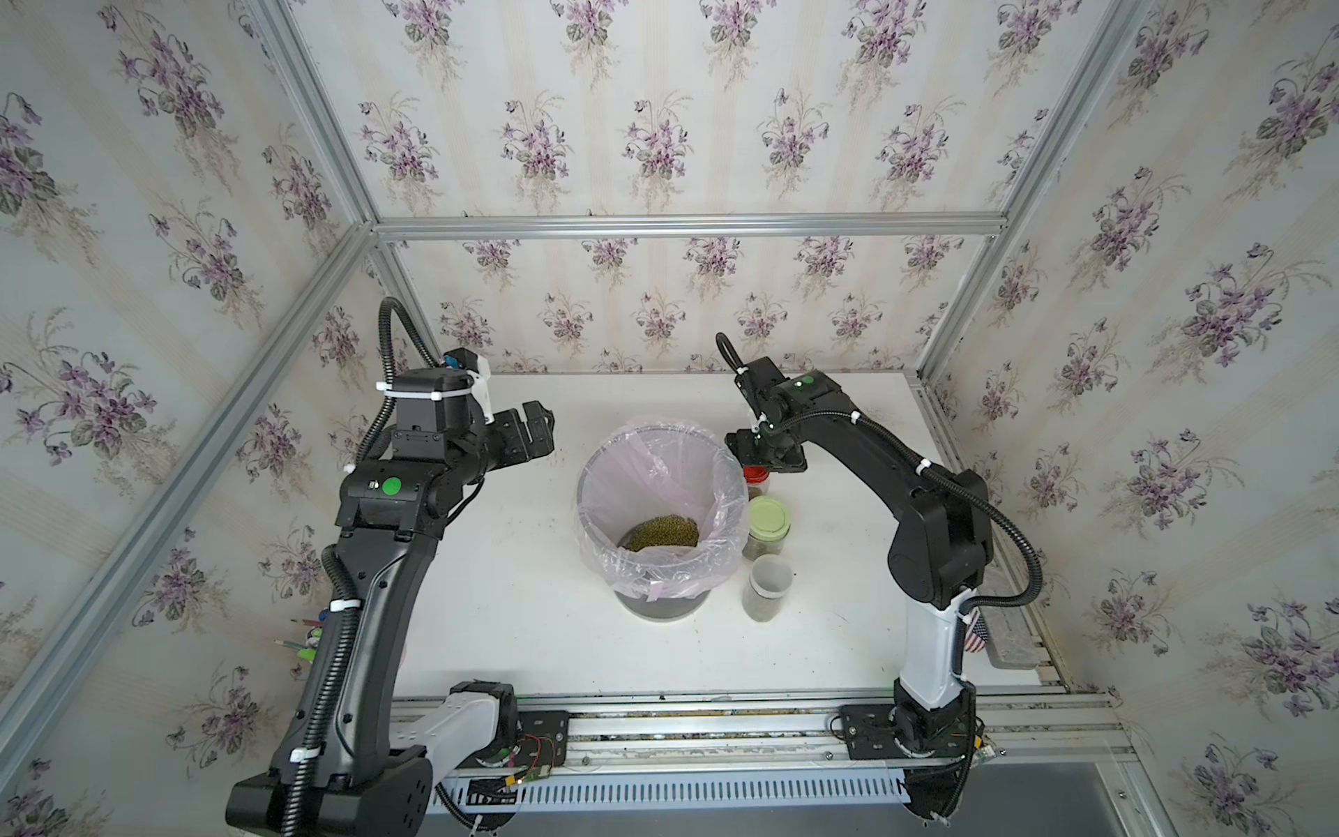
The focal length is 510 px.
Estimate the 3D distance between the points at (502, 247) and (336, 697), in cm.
86.4
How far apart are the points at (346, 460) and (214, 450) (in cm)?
30.9
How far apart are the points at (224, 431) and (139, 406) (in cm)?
7.9
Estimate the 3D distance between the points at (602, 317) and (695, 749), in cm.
84.7
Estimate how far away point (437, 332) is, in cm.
117.0
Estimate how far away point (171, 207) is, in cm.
59.5
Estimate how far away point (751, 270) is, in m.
1.085
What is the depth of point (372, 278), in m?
0.990
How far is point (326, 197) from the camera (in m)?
0.853
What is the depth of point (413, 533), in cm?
41.8
